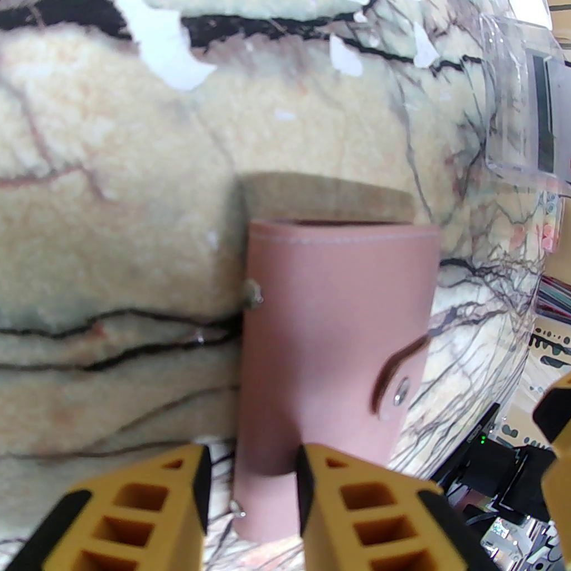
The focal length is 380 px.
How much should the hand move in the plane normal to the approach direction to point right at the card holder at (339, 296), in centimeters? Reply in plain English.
The in-plane displacement from the gripper axis to the card holder at (339, 296) amounts to 2.5 cm to the right and 4.0 cm up.

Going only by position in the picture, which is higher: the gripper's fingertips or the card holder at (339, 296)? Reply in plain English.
The card holder at (339, 296) is higher in the picture.

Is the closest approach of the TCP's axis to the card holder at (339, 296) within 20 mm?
nope

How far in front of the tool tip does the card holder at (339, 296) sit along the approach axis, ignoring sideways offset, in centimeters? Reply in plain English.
Ignoring sideways offset, the card holder at (339, 296) is ahead of the fingertips along the approach axis by 1.1 cm.

